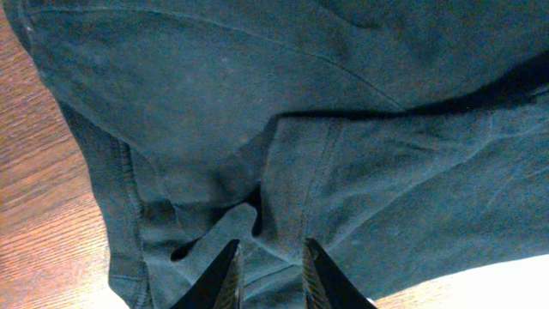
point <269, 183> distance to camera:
12.4 cm.
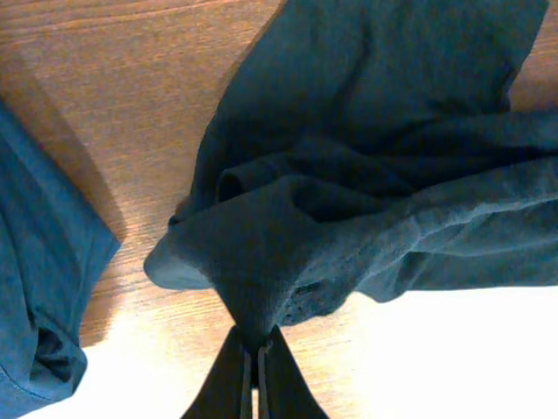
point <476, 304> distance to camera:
27.7 cm.
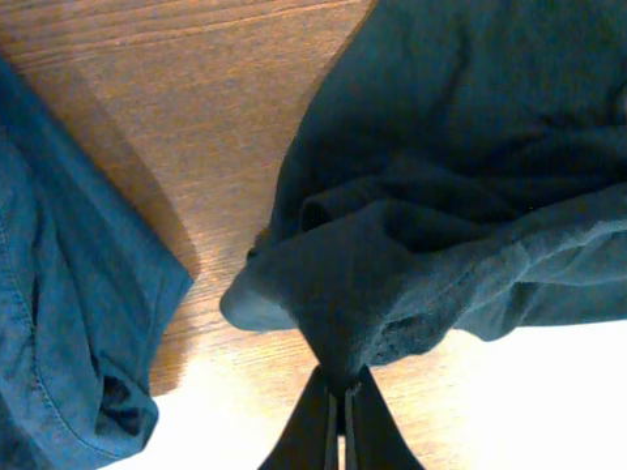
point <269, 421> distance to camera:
27.0 cm.
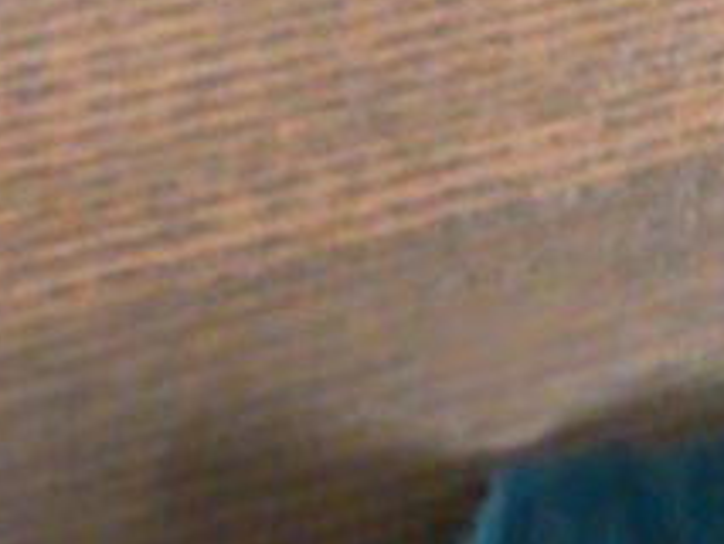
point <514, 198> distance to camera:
11.0 cm.
